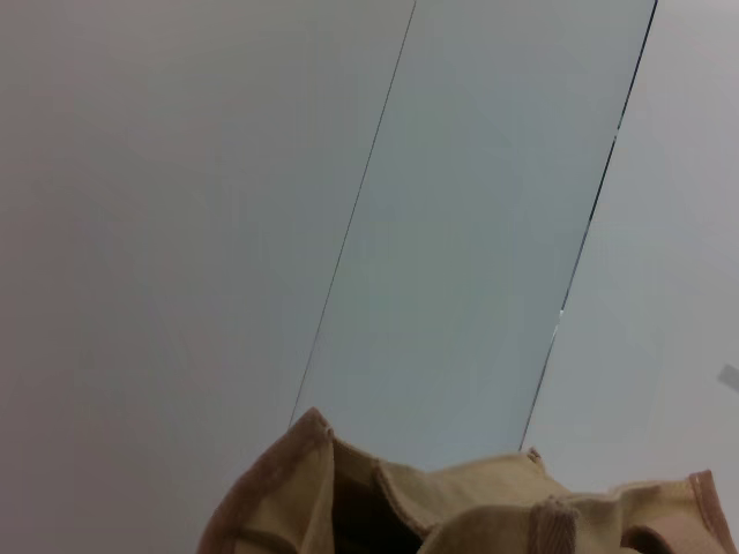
<question>Which one is closer up, the spot at pixel (597, 328) or the spot at pixel (508, 40)? Answer in JSON.</question>
<answer>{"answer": "spot at pixel (508, 40)"}</answer>
<question>Which one is closer up, the spot at pixel (300, 322) or the spot at pixel (191, 253)? Answer in JSON.</question>
<answer>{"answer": "spot at pixel (191, 253)"}</answer>
<question>Which one is closer up, the spot at pixel (573, 304) or the spot at pixel (348, 59)? Answer in JSON.</question>
<answer>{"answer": "spot at pixel (348, 59)"}</answer>
<question>does the spot at pixel (337, 128) sit further than 40 cm away from the lens
Answer in JSON.</question>
<answer>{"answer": true}</answer>
<question>I'd like to know the distance between the spot at pixel (348, 59) and the spot at pixel (573, 304). In cm, please. Answer in JSON.</question>
<answer>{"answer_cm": 44.4}</answer>
